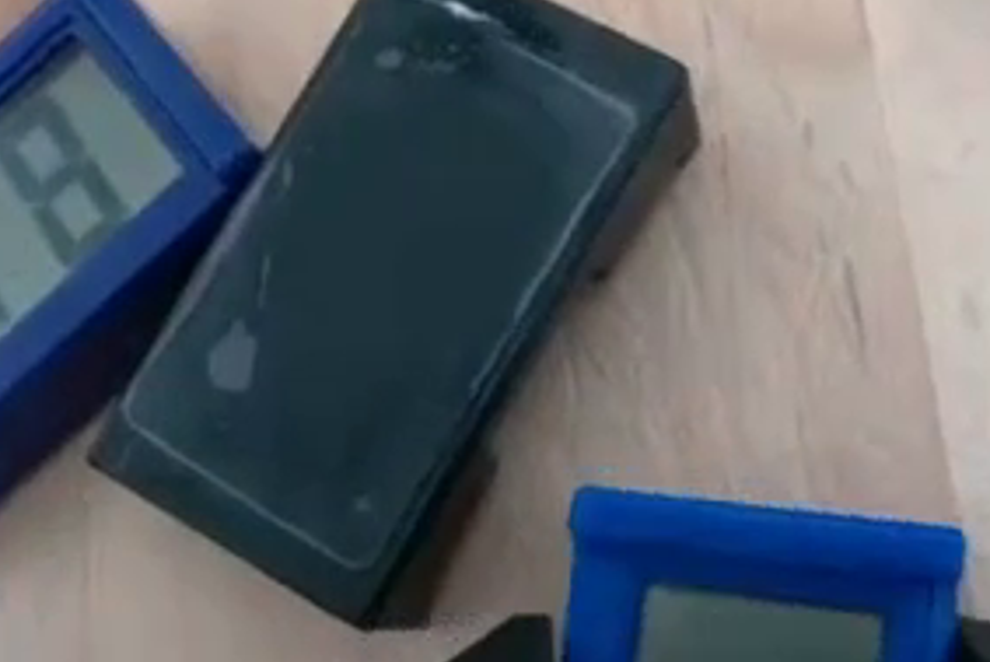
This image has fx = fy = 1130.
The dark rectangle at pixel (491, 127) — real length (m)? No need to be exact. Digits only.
0.06

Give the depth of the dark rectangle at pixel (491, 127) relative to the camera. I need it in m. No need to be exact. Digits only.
0.10

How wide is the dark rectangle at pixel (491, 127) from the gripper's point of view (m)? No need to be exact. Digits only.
0.03

